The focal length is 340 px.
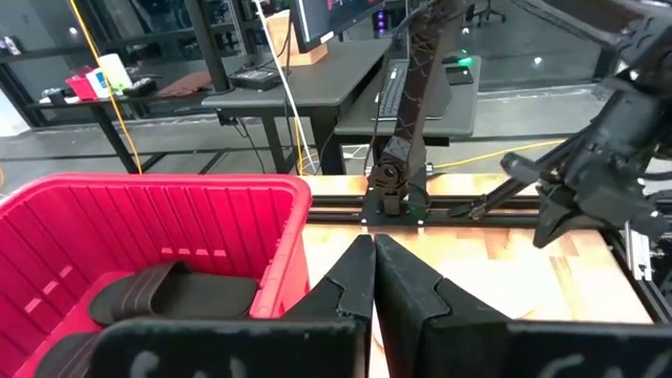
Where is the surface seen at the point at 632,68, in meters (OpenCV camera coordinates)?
(0.293, -0.124, 0.336)

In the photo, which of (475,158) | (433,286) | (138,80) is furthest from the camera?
(475,158)

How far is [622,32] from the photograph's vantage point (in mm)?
334

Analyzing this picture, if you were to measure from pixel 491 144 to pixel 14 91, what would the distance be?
534.4cm

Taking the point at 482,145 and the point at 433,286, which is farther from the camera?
the point at 482,145

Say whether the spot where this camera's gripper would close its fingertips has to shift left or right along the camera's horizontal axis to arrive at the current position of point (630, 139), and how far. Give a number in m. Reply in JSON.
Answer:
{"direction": "right", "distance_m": 0.304}

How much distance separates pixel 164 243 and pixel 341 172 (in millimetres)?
565

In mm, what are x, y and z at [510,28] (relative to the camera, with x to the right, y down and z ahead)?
(1712, -1631, 3357)

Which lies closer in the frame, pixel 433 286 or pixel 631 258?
pixel 433 286

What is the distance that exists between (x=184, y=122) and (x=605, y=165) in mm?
4069

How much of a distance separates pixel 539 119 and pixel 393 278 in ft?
11.533

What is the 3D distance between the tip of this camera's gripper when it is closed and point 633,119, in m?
0.404

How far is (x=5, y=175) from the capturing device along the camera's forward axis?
3.232 m

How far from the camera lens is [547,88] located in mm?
3526

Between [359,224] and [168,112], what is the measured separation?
3.807 meters

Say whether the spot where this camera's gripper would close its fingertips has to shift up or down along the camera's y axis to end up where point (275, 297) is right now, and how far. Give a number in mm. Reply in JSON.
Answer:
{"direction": "down", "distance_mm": 78}

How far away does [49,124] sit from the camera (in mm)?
4277

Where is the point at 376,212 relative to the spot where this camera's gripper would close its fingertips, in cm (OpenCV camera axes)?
(6.3, 2.1, 56.2)

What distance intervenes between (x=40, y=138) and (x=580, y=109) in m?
5.849

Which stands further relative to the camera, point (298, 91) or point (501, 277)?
point (298, 91)

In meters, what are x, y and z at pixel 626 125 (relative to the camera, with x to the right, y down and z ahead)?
(0.309, -0.072, 0.362)

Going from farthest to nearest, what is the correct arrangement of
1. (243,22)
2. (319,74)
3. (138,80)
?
(243,22) → (138,80) → (319,74)

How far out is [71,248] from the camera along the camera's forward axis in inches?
21.98

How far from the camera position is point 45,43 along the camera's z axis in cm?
374.3

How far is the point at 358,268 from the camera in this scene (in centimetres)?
7.9

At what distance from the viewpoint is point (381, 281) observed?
85 mm

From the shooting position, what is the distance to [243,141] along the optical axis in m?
3.206
